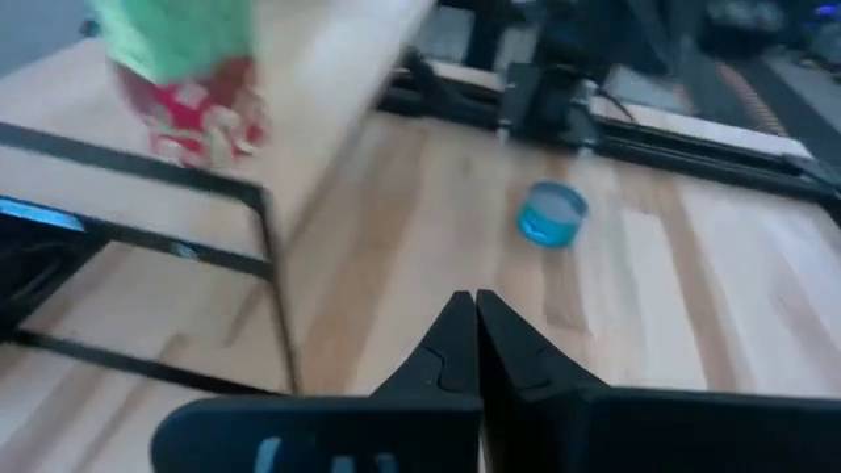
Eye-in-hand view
the small blue can near [556, 209] range from camera: 404 mm
the small blue can near [556, 209] grasp width: 55 mm
